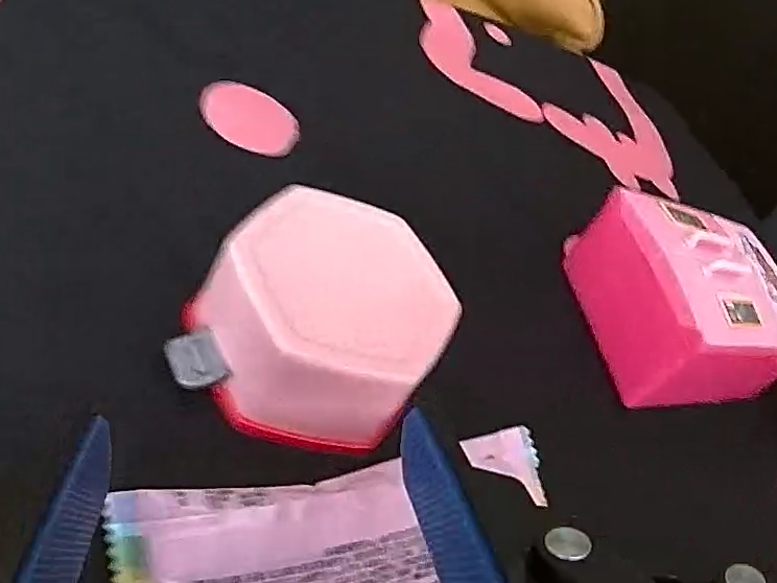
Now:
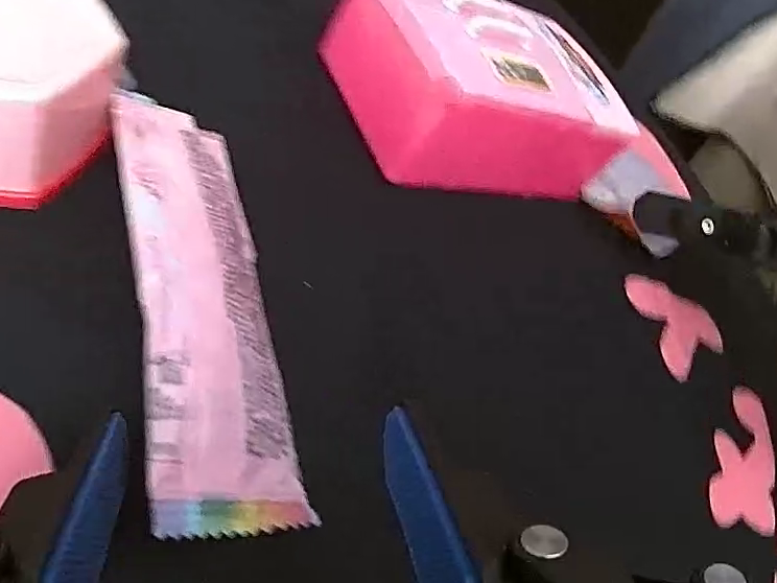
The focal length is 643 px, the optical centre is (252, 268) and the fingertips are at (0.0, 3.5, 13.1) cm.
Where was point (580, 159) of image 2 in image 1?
[767, 372]
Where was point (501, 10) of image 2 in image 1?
[723, 244]
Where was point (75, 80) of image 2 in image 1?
[434, 359]
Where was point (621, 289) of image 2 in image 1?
out of view
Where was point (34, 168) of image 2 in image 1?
[374, 424]
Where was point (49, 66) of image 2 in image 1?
[411, 343]
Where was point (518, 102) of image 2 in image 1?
[739, 343]
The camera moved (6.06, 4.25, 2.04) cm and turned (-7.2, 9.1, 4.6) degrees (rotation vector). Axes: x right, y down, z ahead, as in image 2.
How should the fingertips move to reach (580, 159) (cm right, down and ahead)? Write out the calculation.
In image 1: (767, 372)
Lens distortion: too large to triangulate
Depth by eye ~ 22.4 cm
Right of the camera ~ 12.7 cm
Down from the camera ~ -4.2 cm
Offset = (right, down, depth) - fingertips = (12.7, -4.2, 22.4) - (0.0, 3.5, 13.1) = (12.7, -7.7, 9.3) cm
Between the fingers? no
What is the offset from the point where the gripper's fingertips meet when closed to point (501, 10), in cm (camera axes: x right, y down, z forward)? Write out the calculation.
In image 1: (723, 244)
Lens distortion: too large to triangulate
Depth by eye ~ 21.6 cm
Right of the camera ~ 9.4 cm
Down from the camera ~ -9.7 cm
Offset = (right, down, depth) - fingertips = (9.4, -9.7, 21.6) - (0.0, 3.5, 13.1) = (9.4, -13.2, 8.5) cm
Between the fingers? no
